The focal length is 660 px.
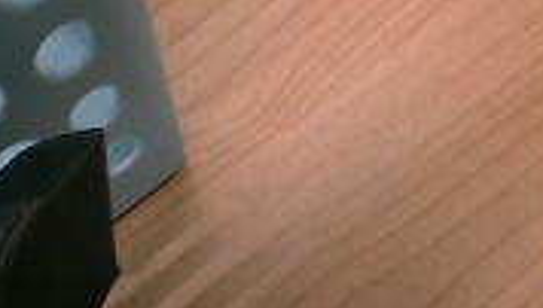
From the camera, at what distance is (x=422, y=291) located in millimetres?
127

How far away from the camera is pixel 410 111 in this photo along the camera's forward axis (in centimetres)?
14.7

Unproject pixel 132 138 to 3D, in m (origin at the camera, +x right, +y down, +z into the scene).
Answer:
(-0.027, -0.003, 0.129)

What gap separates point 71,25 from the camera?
0.10 m

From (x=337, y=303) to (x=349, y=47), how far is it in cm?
6.3

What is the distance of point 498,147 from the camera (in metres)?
0.14

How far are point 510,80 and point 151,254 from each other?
0.291 feet

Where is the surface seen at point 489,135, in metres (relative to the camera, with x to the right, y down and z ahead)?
(0.048, -0.004, 0.143)

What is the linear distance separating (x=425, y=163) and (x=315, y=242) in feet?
0.10

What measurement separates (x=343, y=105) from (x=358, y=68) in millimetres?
11

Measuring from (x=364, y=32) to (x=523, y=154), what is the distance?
0.155ft

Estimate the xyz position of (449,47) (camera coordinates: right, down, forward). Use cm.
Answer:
(4.2, -2.5, 15.5)

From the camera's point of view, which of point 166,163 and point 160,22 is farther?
point 160,22

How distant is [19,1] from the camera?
9.3 centimetres

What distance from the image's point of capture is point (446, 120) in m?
0.14

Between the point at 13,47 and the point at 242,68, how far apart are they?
2.65 inches

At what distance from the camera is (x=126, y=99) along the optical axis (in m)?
0.12

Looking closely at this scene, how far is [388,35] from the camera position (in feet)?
0.52

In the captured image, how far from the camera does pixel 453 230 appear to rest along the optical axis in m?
0.13
